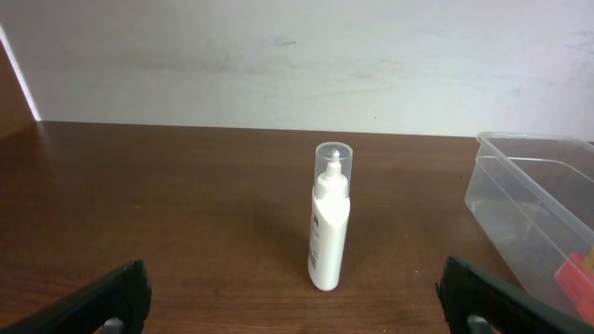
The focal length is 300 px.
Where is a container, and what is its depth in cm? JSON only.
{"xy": [529, 199], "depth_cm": 29.0}
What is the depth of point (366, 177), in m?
0.471
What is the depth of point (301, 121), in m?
0.615
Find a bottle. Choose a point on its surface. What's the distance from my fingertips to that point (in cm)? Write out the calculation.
Where the fingertips would meet: at (295, 274), depth ≈ 9.5 cm
Bottle: at (330, 202), depth ≈ 24.5 cm
Forward = object depth - fingertip depth = 24.5 - 9.5 = 15.0 cm
Right of the fingertips ≈ 2.7 cm
Down from the fingertips ≈ -0.6 cm
Straight-line distance = √(forward² + right² + down²) = √(15.0² + 2.7² + (-0.6)²) = 15.3 cm
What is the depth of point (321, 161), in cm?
24.6
